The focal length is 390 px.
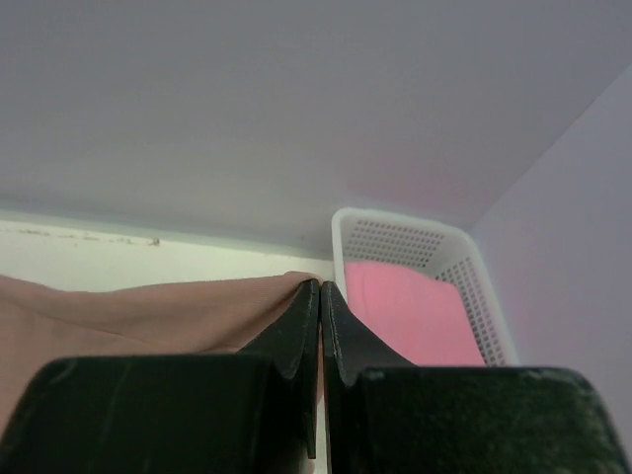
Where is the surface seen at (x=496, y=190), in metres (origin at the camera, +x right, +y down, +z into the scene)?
(0.269, -0.083, 0.604)

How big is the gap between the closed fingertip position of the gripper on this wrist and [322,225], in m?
0.49

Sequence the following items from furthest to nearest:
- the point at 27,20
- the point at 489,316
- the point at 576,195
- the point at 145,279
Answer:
the point at 489,316 → the point at 145,279 → the point at 576,195 → the point at 27,20

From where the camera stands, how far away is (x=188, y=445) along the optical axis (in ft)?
0.10

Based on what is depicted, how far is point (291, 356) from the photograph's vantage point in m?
0.08

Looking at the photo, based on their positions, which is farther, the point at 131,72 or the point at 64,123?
the point at 64,123

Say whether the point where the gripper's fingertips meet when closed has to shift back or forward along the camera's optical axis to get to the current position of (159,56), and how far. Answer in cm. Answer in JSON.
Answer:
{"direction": "forward", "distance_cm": 24.7}

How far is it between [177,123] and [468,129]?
0.37 meters

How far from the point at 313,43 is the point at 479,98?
21.2 centimetres

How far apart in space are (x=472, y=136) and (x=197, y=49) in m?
0.35

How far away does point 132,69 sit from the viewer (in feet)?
1.33

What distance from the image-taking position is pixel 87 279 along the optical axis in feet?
1.71

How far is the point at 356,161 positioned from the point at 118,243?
1.200ft

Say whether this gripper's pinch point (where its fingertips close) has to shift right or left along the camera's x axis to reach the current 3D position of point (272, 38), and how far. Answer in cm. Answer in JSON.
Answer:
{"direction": "left", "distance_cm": 5.1}

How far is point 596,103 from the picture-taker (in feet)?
1.58

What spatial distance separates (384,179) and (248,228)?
0.23 meters

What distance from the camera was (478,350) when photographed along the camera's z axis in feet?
1.90

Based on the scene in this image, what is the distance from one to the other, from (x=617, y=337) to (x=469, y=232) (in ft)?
0.96

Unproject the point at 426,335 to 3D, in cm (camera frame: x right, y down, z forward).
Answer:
(15.0, 13.5, 57.0)

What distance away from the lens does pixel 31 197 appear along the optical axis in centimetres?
53.7

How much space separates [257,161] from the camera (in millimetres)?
518

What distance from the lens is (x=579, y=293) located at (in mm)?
479

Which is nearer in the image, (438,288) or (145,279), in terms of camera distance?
(145,279)

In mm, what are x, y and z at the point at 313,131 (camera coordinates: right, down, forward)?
(-13, -139, 486)

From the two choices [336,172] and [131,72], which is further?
[336,172]

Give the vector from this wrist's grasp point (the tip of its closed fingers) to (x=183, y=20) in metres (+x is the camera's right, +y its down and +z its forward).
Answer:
(-0.134, -0.232, 0.220)

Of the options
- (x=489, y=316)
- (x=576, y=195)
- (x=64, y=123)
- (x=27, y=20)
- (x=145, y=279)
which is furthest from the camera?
(x=489, y=316)
